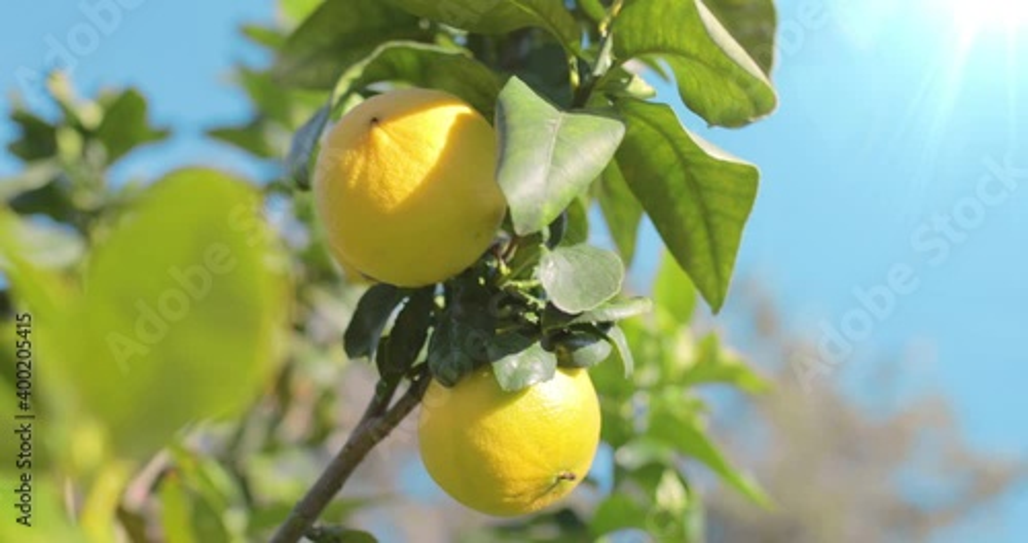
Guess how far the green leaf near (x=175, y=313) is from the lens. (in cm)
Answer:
approximately 38.6 cm
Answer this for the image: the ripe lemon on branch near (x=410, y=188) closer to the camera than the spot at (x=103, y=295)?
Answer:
no
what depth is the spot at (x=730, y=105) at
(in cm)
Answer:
approximately 74.8 cm
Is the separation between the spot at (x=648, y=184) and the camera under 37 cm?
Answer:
no
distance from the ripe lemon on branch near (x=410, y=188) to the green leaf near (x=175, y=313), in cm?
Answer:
approximately 33.6 cm
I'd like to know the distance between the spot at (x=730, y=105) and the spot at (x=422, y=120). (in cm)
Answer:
approximately 12.6 cm
